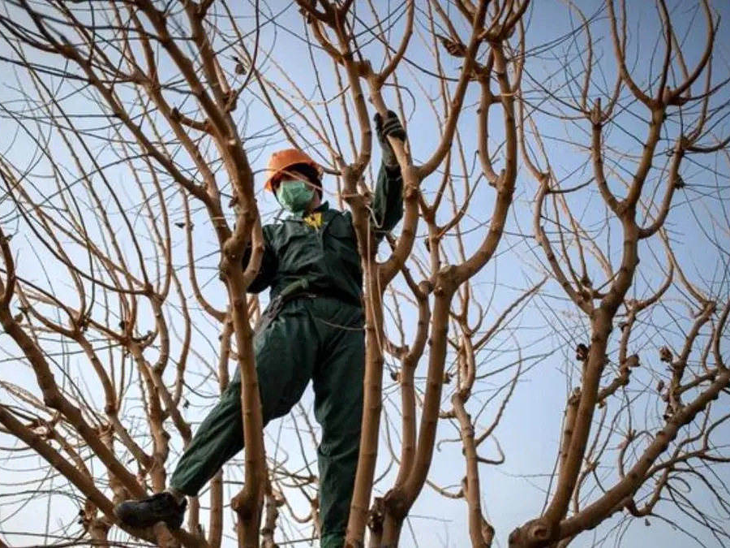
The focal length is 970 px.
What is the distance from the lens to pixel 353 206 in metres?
3.05

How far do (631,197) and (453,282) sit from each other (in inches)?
31.7

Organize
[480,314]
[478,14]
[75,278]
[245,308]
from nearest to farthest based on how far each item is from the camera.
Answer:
1. [245,308]
2. [478,14]
3. [75,278]
4. [480,314]

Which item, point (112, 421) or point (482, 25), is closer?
point (482, 25)

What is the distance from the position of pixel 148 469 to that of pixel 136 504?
3.05 feet

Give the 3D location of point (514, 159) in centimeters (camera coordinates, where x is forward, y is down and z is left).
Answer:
(324, -38, -50)

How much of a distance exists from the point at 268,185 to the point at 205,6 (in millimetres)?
1641

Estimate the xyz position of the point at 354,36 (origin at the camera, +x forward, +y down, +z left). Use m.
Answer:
(3.35, -0.82, 0.04)

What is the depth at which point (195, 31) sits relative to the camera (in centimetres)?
271

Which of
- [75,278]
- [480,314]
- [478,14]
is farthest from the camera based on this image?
[480,314]

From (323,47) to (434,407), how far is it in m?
1.32

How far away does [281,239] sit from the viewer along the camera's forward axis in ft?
13.8

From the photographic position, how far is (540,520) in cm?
321

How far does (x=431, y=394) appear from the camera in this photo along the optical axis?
302cm

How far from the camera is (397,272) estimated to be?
3178 mm

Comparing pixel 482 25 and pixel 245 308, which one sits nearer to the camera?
pixel 245 308

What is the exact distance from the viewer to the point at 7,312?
2.95 m

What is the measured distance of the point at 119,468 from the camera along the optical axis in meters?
3.08

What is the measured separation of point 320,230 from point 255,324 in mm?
642

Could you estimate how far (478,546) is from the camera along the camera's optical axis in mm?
3838

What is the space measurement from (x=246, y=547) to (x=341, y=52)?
1661mm

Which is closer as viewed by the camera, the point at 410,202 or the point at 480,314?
the point at 410,202

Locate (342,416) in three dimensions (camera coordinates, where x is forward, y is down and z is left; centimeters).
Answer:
(385, 57, 9)
